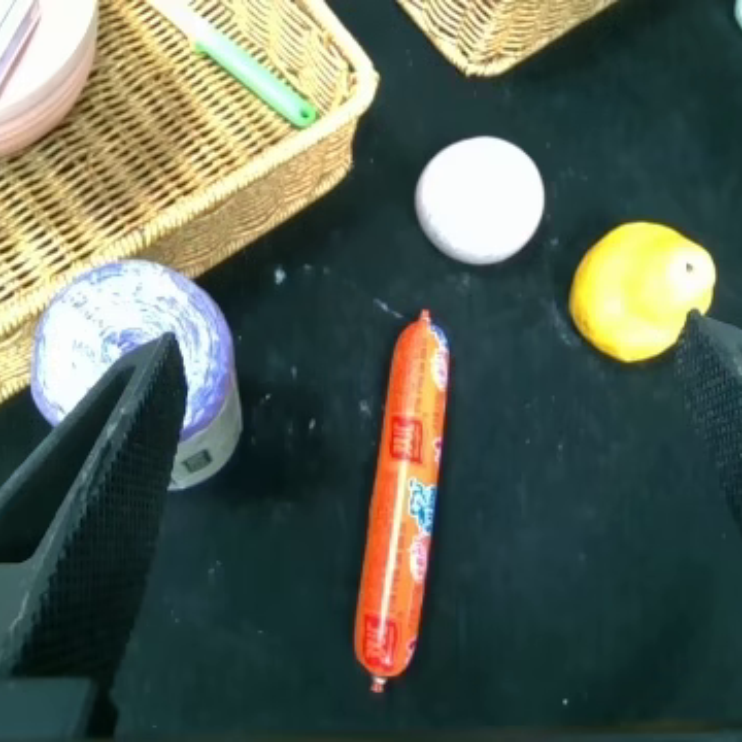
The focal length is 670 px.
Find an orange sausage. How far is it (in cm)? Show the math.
Pixel: (407, 495)
Edge pixels: (377, 692), (428, 316)
Apparent size = sqrt((428 - 377)^2 + (692 - 316)^2) = 379 px
True size: about 17.5 cm
Distance = focal length * true size / apparent size = 670 * 17.5 / 379 = 30.9 cm
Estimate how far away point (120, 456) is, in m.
0.101
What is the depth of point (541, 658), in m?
0.321
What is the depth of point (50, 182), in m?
0.330
